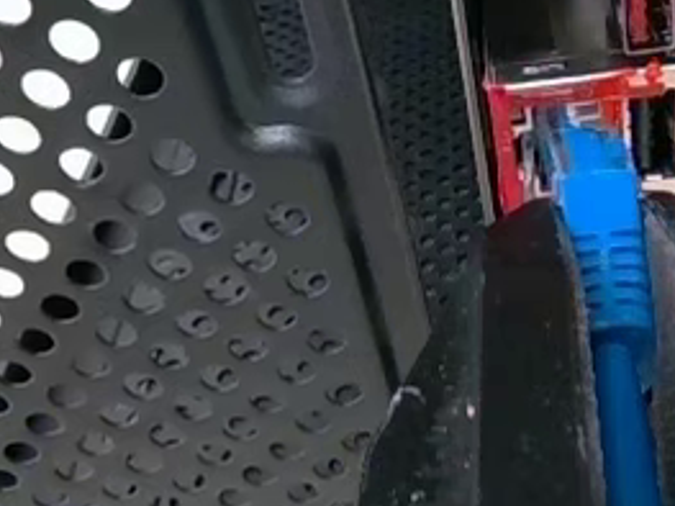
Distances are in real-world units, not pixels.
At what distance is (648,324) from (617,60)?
1.53 inches

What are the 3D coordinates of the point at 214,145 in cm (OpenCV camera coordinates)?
(-1.3, -1.2, 11.6)

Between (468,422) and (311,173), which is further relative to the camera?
(311,173)

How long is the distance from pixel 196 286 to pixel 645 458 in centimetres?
6.8

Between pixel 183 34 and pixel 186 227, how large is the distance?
0.086 feet

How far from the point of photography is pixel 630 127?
0.114m

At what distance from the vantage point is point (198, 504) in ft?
0.524

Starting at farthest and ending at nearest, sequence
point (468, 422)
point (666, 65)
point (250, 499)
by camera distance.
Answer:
point (250, 499) → point (666, 65) → point (468, 422)

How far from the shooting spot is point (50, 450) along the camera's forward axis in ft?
0.500

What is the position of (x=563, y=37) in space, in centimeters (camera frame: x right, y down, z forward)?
(2.6, -2.5, 11.2)

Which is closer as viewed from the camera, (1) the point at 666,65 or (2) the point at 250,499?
(1) the point at 666,65

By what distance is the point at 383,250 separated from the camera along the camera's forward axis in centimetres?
12.5

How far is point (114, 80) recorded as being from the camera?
0.111 meters

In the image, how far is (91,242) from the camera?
127mm

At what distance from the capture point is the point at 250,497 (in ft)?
0.520

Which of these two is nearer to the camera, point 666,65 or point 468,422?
point 468,422

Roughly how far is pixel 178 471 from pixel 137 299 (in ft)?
0.112

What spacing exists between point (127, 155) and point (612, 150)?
54 millimetres

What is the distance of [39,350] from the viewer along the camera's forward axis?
0.140m

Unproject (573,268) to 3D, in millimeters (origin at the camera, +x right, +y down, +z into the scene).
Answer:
(18, 1, 78)

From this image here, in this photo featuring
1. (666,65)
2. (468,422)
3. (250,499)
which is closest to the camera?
(468,422)

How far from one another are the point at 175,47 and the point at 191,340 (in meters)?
0.044

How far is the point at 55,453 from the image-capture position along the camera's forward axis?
0.153 m
